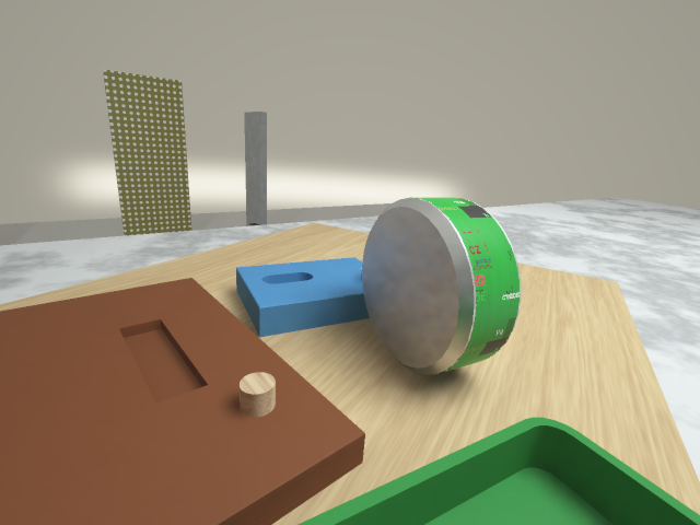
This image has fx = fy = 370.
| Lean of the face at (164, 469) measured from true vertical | 90 deg |
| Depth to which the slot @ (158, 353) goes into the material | 0.6 cm |
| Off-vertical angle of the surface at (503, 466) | 0 deg |
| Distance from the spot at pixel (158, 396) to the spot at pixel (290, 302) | 8.3 cm |
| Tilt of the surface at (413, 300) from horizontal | 90 deg |
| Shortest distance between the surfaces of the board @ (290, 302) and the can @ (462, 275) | 1.1 cm |
